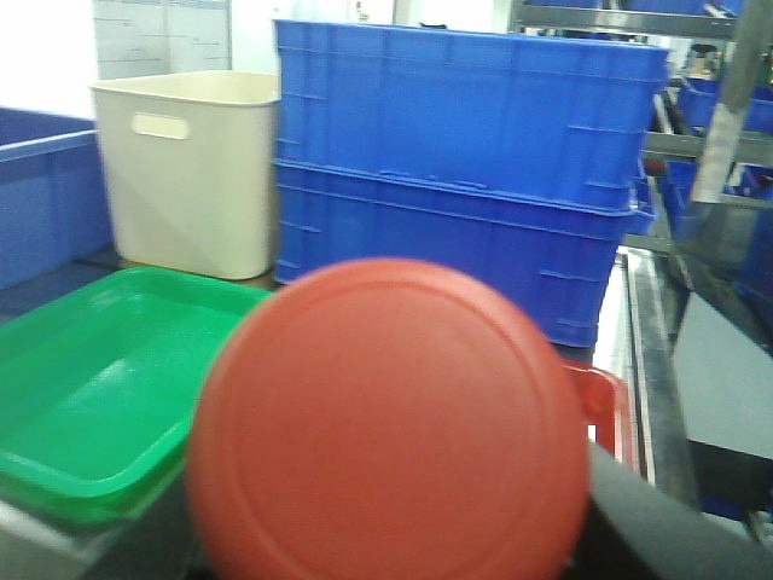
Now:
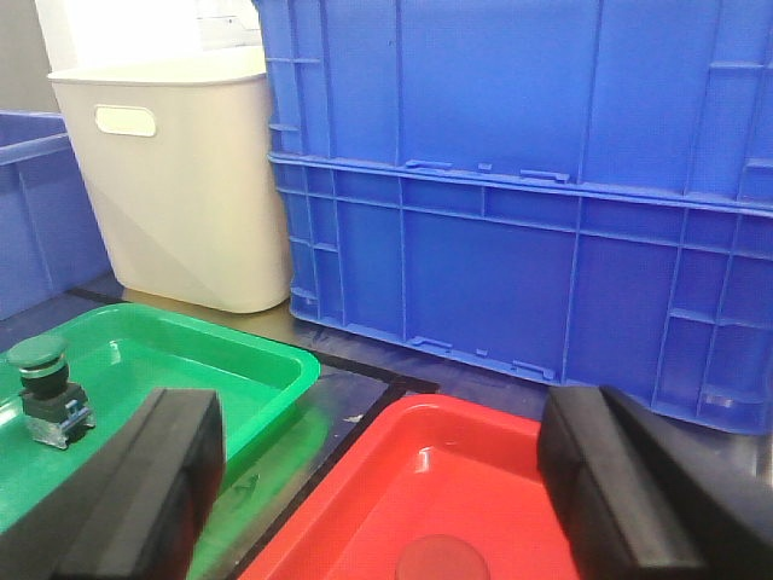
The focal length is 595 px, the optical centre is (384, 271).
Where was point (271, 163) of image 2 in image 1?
[275, 166]
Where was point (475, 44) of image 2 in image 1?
[432, 99]
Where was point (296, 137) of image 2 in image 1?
[297, 148]
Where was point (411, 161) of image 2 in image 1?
[383, 170]
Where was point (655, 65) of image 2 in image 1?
[538, 123]
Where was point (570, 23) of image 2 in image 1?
[491, 93]
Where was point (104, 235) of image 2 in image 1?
[116, 214]
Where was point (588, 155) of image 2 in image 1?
[498, 173]
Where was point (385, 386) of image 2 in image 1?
hidden
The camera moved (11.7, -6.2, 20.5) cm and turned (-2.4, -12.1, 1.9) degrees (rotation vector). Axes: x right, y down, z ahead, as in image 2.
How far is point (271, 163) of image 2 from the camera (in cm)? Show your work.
In image 1: (275, 166)
Lens distortion: small
With the camera's turn undone = (275, 166) rotated by (2.4, 12.1, -1.9) degrees = (398, 144)
Disparity in x = 398 − 271 = 127 px
Pixels from centre = 398 − 384 = 14 px
Depth = (focal length × move right − pixels from centre × move ahead) / disparity = (595 × 11.7 − 14 × 20.5) / 127 = (6961.5 − 287) / 127 = 6674.5 / 127 = 52.6 cm
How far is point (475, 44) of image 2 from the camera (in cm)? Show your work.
In image 1: (432, 99)
Lens distortion: small
With the camera's turn undone = (432, 99) rotated by (2.4, 12.1, -1.9) degrees = (558, 60)
Disparity in x = 558 − 475 = 83 px
Pixels from centre = 558 − 384 = 174 px
Depth = (focal length × move right − pixels from centre × move ahead) / disparity = (595 × 11.7 − 174 × 20.5) / 83 = (6961.5 − 3567) / 83 = 3394.5 / 83 = 40.9 cm
